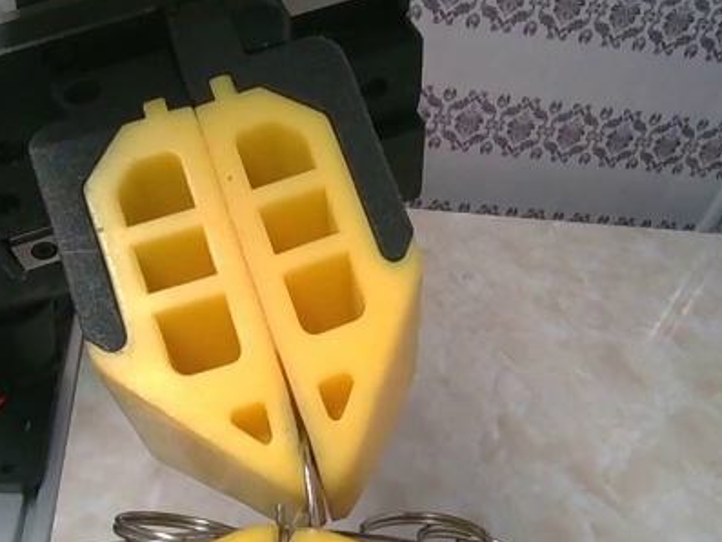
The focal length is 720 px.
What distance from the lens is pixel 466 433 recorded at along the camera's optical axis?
517 millimetres

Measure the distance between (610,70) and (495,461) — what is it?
1.527 ft

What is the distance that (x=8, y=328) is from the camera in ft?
1.315

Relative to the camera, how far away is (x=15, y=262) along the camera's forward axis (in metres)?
0.151

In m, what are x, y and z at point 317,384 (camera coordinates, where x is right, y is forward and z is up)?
(-0.006, 0.100, -0.016)

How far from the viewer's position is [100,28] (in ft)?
0.385

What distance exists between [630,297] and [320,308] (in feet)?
2.131

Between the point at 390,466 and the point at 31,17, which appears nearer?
the point at 31,17

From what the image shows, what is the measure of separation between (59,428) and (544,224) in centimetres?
53.7

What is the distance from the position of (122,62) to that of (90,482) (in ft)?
1.152

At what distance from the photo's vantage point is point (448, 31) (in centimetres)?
71.5

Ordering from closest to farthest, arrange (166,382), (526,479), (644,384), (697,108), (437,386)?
(166,382) < (526,479) < (437,386) < (644,384) < (697,108)

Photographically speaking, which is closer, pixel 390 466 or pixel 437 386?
pixel 390 466

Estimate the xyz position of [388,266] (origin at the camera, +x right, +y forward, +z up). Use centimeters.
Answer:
(0.4, 10.7, 0.1)

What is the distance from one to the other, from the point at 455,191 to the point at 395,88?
682 mm

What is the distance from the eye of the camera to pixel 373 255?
0.351 feet

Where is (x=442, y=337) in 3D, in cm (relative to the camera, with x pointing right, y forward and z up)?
(6.6, 59.6, -5.5)

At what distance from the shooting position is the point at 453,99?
29.93 inches

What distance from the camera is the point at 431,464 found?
486 mm

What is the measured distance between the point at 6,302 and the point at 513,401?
36.7cm

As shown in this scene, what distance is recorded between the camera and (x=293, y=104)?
0.114 metres

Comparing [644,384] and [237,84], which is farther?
[644,384]

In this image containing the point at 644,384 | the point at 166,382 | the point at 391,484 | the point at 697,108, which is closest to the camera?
the point at 166,382
